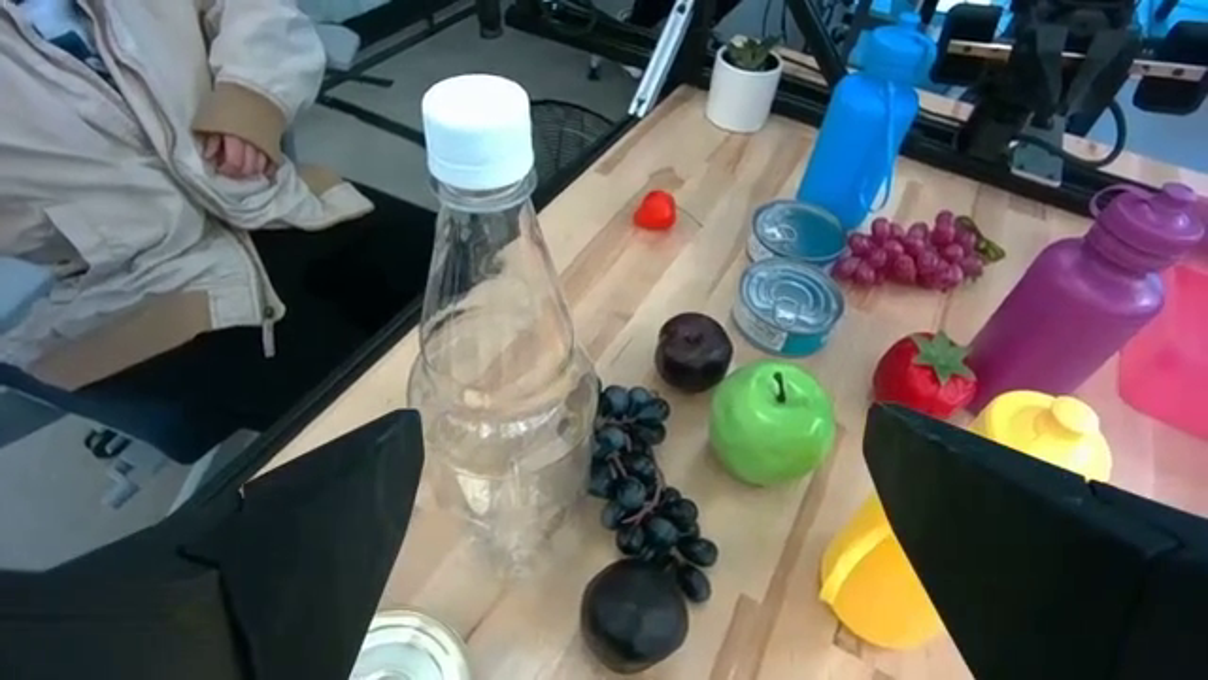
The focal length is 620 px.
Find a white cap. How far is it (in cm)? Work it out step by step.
Pixel: (476, 104)
Opposite edges: (426, 137), (531, 126)
Span in the image = sqrt((531 - 426)^2 + (137 - 126)^2) = 106 px
Real span ≈ 2.9 cm
Distance = focal length * real span / span in the image = 620 * 2.9 / 106 = 17.0 cm
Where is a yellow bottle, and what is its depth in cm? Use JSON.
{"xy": [1039, 424], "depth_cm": 23.9}
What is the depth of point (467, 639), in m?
0.347
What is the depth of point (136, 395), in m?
0.672
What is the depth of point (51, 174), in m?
0.621
